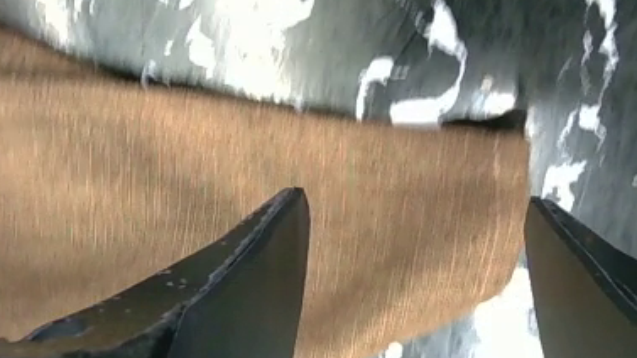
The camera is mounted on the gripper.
the olive-brown soft cloth napkin @ [41, 183] left or right of hand ... Left.
